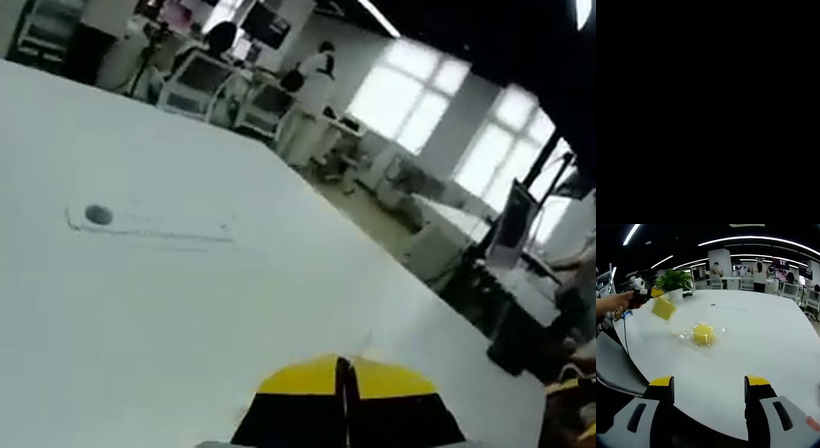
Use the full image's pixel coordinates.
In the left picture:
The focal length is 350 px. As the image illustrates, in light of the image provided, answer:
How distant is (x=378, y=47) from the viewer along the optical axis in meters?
5.428

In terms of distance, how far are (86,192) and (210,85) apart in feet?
7.148

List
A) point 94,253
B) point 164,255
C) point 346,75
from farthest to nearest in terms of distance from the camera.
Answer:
point 346,75, point 164,255, point 94,253

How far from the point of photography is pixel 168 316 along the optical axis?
0.343 m

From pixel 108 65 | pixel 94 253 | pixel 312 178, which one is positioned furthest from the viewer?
pixel 312 178

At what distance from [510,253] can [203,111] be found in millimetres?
2305

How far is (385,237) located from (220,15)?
5.220m

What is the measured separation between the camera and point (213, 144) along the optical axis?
91.5cm

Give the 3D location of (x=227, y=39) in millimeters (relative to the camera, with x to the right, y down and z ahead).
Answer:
(-532, -1263, 2161)

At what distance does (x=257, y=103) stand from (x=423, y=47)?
11.731ft

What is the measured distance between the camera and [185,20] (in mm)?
2774

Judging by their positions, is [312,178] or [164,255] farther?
[312,178]

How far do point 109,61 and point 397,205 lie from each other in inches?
159.35

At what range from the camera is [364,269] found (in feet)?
2.343

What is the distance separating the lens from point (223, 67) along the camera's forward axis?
2258 millimetres

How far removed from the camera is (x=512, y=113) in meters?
4.062

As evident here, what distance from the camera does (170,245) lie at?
450 millimetres

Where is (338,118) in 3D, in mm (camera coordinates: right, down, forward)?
(588, -1547, 4944)

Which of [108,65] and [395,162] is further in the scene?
[395,162]

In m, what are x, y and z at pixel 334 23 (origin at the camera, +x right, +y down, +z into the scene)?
(0.615, -3.879, 6.006)

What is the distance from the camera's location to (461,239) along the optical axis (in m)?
1.928

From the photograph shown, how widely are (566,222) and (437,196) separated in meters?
1.883

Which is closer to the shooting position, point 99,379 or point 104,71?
point 99,379
